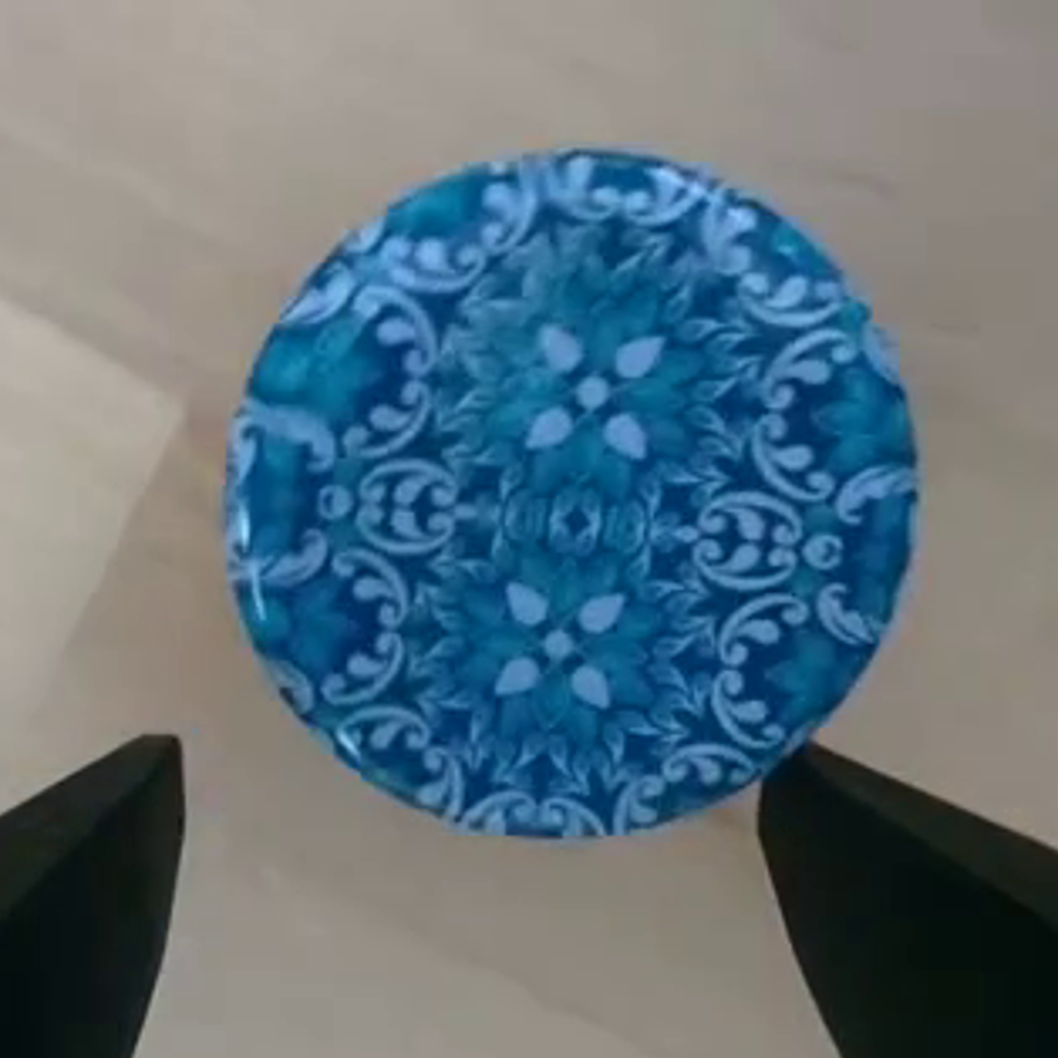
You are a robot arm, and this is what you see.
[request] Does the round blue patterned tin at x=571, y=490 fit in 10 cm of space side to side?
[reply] yes
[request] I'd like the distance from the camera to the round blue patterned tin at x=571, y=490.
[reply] 8.0 cm
